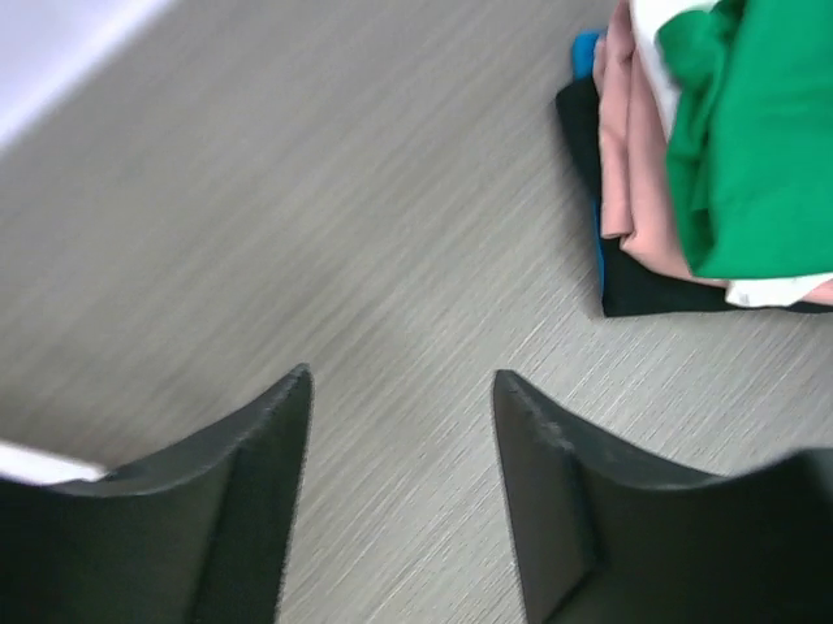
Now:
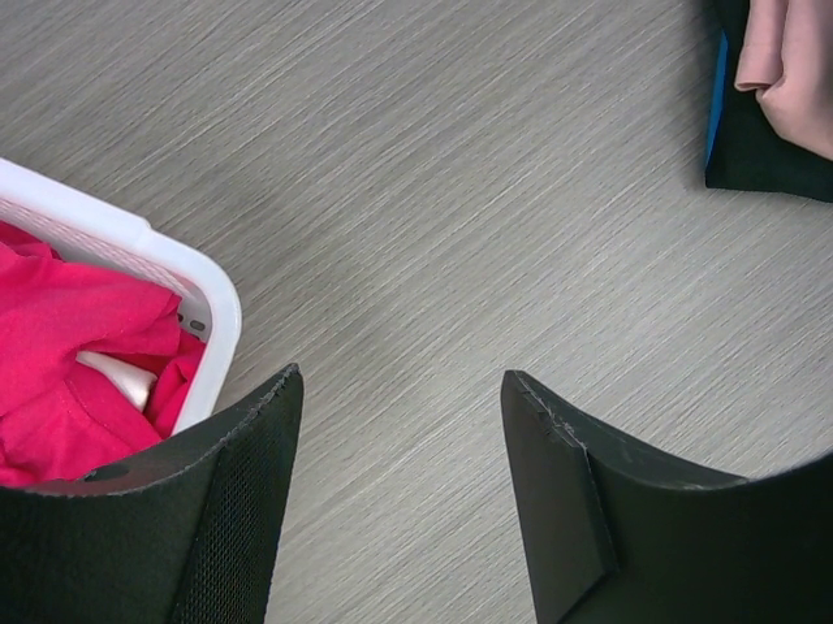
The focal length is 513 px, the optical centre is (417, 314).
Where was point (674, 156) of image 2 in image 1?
[573, 291]
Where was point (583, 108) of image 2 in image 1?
[483, 265]
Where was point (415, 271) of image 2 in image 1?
[357, 438]
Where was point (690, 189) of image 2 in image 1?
[593, 318]
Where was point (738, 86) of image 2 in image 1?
[604, 236]
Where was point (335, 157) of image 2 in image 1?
[271, 349]
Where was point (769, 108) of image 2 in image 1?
[632, 253]
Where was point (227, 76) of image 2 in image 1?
[170, 295]
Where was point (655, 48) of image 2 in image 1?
[536, 202]
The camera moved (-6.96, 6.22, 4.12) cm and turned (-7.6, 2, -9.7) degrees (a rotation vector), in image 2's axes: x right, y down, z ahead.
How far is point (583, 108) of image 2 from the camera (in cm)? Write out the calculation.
In image 1: (483, 265)
Lens distortion: small
Without the rotation = (483, 265) rotated by (7.6, -2, 9.7) degrees = (479, 206)
Parallax in x = 479 - 583 = -104 px
Pixels from centre = 479 - 417 = 62 px
Depth = (focal length · move right - pixels from centre · move ahead) / parallax = (513 · (-6.96) - 62 · 4.12) / (-104) = (-3570.48 - 255.44) / (-104) = -3825.92 / (-104) = 36.8 cm
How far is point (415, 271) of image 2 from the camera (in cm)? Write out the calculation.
In image 1: (357, 438)
Lens distortion: small
Without the rotation = (357, 438) rotated by (7.6, -2, 9.7) degrees = (326, 356)
Parallax in x = 326 - 415 = -89 px
Pixels from centre = 326 - 417 = -91 px
Depth = (focal length · move right - pixels from centre · move ahead) / parallax = (513 · (-6.96) - (-91) · 4.12) / (-89) = (-3570.48 - (-374.92)) / (-89) = -3195.56 / (-89) = 35.9 cm
